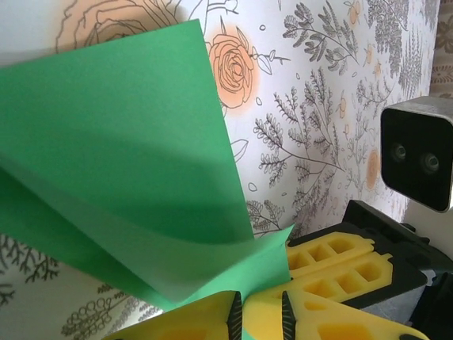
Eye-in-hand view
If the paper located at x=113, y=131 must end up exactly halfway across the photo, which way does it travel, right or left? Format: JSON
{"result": "right"}
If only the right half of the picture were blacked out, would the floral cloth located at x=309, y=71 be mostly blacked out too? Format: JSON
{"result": "yes"}
